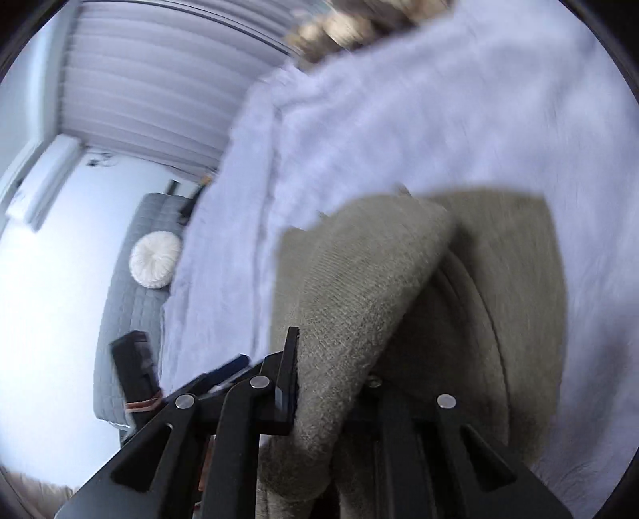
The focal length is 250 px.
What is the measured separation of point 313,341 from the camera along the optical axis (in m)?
0.087

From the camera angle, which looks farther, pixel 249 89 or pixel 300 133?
pixel 249 89

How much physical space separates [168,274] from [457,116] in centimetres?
145.2

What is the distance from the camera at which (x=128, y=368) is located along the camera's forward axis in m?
0.146

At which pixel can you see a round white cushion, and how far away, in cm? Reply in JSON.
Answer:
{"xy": [156, 260], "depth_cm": 122.8}

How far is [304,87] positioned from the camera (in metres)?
0.447

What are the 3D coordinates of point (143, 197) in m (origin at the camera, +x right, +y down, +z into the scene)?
(-1.329, -0.589, 1.532)

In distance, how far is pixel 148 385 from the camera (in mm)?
151

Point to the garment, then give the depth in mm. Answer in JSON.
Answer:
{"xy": [372, 280], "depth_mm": 87}

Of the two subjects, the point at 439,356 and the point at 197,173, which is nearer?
the point at 439,356

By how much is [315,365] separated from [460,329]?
84 mm

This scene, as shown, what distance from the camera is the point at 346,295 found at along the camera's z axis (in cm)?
8.9

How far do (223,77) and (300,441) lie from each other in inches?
71.13

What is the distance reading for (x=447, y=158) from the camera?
0.535ft

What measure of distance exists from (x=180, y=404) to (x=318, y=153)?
1.254 feet

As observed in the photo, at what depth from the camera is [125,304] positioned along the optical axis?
3.722ft

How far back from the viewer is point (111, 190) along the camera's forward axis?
148.3 centimetres

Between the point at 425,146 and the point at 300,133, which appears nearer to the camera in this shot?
the point at 425,146

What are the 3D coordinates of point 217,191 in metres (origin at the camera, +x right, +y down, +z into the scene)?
(-0.410, -0.348, 0.955)
